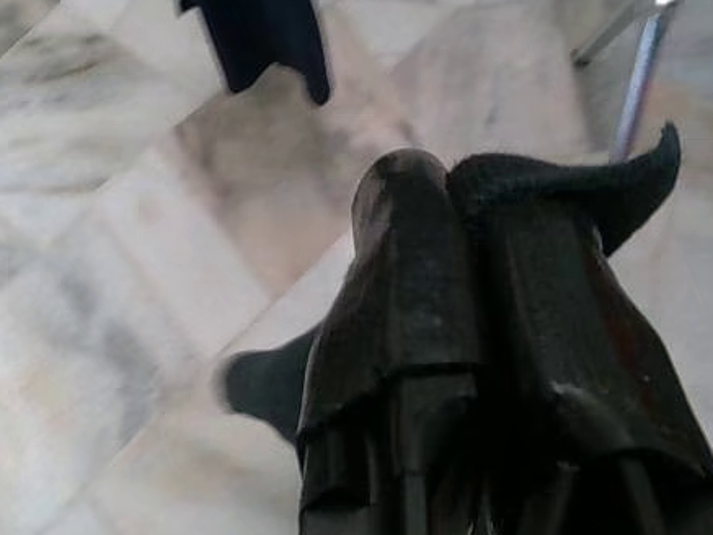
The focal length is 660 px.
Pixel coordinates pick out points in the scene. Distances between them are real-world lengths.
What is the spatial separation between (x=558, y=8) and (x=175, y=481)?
2.824 ft

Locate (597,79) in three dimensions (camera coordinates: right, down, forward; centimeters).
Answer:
(35.3, -27.5, 94.1)

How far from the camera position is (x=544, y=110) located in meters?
0.924

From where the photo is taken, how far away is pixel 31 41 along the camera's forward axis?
103.5cm

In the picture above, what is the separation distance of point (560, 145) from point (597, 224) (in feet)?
2.871

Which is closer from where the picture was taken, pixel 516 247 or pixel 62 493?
pixel 516 247

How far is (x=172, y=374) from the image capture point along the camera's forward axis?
800 millimetres

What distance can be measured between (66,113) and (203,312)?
0.394m

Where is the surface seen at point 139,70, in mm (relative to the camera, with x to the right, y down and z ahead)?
(-330, -300, 998)

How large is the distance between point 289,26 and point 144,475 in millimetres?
514

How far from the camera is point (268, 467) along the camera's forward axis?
75.0cm

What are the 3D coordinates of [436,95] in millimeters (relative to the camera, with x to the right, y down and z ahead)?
(116, -250, 945)

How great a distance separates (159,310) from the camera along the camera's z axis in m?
0.834

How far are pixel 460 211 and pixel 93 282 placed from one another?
0.859 meters

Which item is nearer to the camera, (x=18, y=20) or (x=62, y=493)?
(x=62, y=493)

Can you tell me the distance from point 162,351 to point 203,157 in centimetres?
27.8

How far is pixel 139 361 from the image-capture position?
80.9 cm

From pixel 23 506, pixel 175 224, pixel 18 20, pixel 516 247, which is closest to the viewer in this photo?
pixel 516 247

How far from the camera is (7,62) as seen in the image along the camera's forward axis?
1019 millimetres

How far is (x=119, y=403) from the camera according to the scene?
0.790 metres

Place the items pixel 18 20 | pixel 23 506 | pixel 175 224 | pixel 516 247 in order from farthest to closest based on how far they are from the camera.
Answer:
pixel 18 20 > pixel 175 224 > pixel 23 506 > pixel 516 247

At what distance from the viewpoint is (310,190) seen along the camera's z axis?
89.2 centimetres
